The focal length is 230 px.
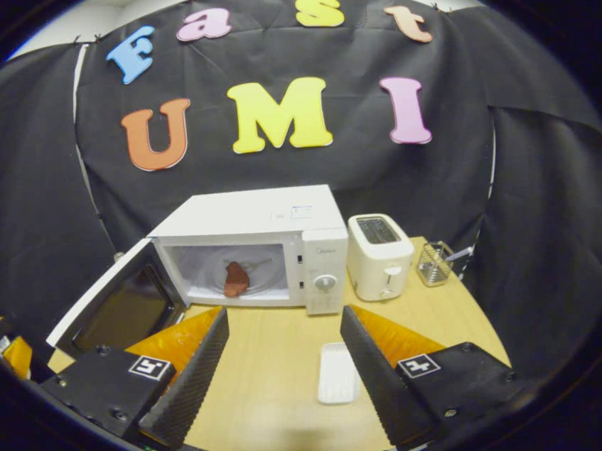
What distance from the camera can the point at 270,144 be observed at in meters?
0.78

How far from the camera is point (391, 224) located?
2.011 ft

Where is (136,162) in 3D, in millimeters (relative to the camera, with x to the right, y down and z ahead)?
(-657, -295, 716)

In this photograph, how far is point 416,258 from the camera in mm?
704

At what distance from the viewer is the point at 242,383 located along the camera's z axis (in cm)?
32.6

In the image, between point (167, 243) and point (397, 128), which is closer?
point (167, 243)

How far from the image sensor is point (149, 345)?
0.08 metres

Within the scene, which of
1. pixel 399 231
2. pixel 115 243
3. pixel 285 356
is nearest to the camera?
pixel 285 356

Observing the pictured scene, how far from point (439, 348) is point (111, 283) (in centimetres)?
43.5

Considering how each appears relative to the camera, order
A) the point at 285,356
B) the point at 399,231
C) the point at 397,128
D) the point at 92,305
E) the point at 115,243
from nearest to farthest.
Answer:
the point at 92,305 < the point at 285,356 < the point at 399,231 < the point at 397,128 < the point at 115,243

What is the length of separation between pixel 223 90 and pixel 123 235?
0.87m

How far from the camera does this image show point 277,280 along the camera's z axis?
1.891 feet

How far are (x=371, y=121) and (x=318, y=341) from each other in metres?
0.81

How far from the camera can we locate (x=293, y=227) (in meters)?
0.43

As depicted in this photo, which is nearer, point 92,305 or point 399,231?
point 92,305

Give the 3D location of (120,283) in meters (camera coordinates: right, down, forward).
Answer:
(-0.315, 0.120, 0.298)

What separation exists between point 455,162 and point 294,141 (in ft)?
2.26

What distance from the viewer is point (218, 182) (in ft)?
2.69

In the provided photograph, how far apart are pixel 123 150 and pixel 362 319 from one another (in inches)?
40.68

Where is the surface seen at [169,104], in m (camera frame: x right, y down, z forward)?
(-0.484, -0.531, 0.644)

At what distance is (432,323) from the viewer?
1.440ft

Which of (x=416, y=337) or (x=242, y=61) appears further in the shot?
(x=242, y=61)

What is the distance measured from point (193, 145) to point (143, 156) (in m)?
0.23
